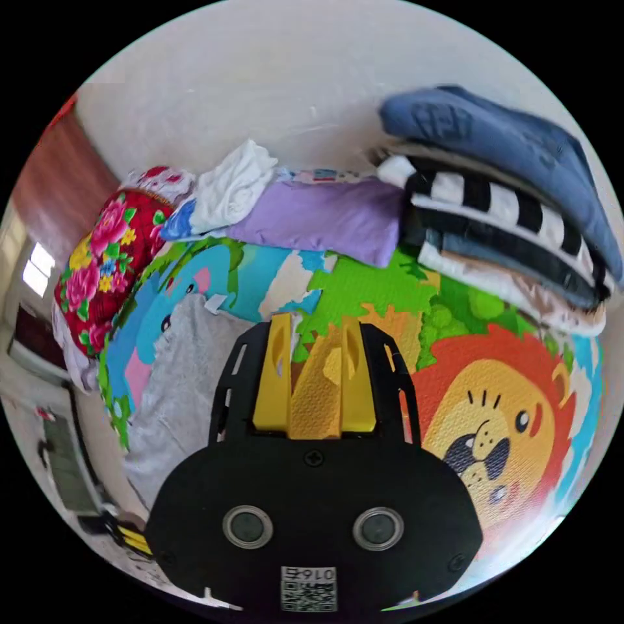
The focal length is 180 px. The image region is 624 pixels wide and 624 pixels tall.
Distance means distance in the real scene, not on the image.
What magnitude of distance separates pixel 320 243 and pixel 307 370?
0.253m

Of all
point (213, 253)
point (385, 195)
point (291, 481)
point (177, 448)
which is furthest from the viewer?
point (213, 253)

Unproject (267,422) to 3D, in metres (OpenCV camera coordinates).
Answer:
(-0.017, 0.038, 0.060)

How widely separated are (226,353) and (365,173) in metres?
0.758

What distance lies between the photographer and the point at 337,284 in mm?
363

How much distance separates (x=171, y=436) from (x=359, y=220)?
0.627 meters

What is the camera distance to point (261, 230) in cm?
45.2

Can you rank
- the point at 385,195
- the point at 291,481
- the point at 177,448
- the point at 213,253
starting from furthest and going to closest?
the point at 213,253
the point at 385,195
the point at 177,448
the point at 291,481

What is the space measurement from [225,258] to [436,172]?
21.94 inches

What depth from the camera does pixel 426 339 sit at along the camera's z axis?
274 mm

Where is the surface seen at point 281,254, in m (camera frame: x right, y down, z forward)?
(-0.083, -0.162, 0.443)

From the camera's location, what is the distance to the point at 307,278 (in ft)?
1.276

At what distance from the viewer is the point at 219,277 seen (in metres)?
0.470

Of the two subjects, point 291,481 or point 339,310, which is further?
point 339,310

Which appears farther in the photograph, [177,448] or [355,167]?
[355,167]

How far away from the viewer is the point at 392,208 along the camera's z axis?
35.4 centimetres

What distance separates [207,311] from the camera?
401 mm

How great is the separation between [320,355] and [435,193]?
12.47 inches

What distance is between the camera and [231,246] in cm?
52.1

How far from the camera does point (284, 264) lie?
425mm

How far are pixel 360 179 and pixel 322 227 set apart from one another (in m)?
0.404

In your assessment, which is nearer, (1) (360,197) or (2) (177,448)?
(2) (177,448)

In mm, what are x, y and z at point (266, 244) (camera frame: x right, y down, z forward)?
(-129, -198, 456)
